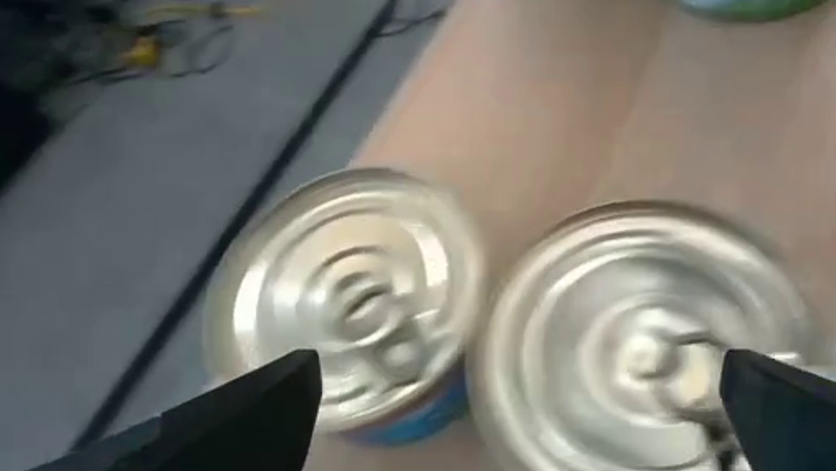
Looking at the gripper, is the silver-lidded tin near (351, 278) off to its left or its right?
Left
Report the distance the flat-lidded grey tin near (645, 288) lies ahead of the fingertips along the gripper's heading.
1.0 inches
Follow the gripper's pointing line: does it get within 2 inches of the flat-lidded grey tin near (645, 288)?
Yes
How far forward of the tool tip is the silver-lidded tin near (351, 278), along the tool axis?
1.9 inches
